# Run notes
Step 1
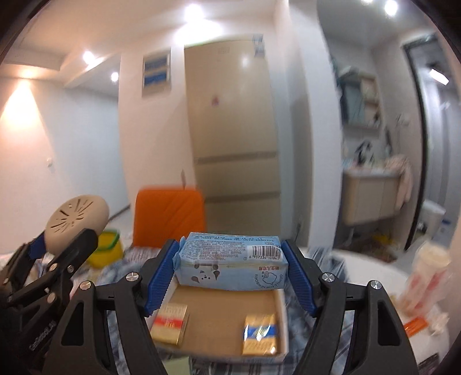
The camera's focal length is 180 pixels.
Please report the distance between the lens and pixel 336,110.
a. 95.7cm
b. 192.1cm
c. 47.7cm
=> a. 95.7cm
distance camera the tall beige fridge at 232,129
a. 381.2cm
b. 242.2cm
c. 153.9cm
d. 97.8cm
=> d. 97.8cm
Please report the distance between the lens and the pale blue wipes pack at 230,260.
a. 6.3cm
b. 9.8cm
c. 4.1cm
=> b. 9.8cm
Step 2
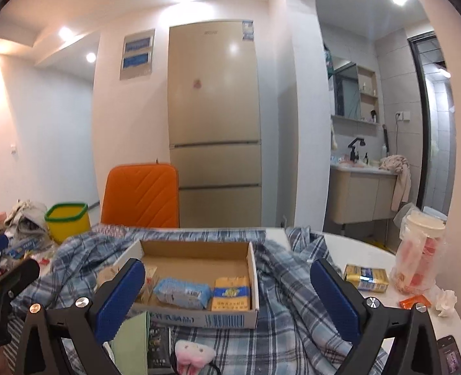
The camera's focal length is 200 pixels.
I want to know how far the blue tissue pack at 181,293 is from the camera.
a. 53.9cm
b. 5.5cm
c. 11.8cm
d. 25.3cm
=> d. 25.3cm
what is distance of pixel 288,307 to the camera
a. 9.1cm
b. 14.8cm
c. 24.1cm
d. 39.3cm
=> c. 24.1cm
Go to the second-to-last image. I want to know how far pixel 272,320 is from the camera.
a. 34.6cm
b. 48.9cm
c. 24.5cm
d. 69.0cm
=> c. 24.5cm
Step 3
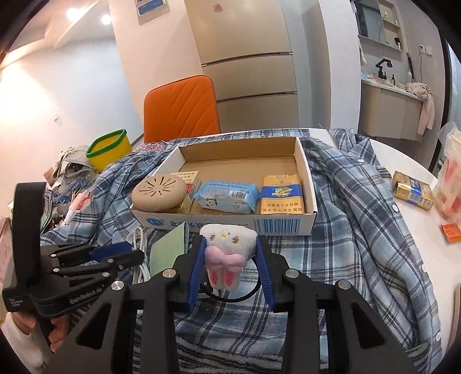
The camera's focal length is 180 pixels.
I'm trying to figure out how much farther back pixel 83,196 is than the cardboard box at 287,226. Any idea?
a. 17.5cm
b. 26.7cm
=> a. 17.5cm
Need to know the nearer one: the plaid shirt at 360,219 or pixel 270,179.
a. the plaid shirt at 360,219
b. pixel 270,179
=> a. the plaid shirt at 360,219
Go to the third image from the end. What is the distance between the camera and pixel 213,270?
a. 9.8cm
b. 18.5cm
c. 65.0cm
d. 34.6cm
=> a. 9.8cm
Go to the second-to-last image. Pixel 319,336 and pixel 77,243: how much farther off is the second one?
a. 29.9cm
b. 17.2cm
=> b. 17.2cm
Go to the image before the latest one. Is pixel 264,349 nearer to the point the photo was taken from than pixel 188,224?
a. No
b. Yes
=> b. Yes
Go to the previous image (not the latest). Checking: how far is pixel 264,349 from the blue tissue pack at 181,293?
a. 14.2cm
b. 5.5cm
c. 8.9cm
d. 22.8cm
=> a. 14.2cm
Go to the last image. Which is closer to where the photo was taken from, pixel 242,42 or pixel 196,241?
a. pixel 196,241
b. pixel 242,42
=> a. pixel 196,241
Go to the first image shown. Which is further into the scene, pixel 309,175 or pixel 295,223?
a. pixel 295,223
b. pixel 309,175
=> a. pixel 295,223
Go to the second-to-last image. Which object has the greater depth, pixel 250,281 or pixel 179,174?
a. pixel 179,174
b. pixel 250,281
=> a. pixel 179,174
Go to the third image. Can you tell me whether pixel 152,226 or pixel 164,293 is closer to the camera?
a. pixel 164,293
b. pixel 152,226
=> a. pixel 164,293
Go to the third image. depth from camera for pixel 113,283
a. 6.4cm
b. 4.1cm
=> a. 6.4cm
